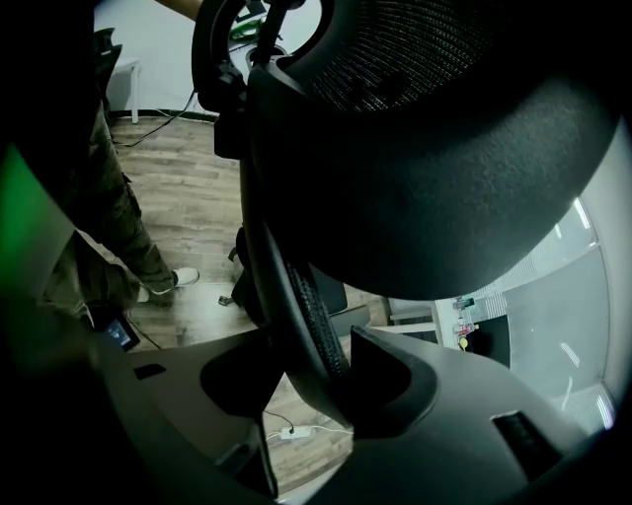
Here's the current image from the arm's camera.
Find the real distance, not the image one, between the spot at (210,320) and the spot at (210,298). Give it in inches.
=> 5.4 inches
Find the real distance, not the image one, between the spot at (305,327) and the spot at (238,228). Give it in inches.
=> 47.0 inches
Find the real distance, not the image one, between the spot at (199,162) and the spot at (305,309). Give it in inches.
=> 67.0 inches
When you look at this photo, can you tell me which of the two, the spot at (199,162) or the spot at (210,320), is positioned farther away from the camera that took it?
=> the spot at (199,162)
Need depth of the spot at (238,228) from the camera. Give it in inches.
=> 42.4 inches
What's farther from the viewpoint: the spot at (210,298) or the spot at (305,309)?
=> the spot at (210,298)
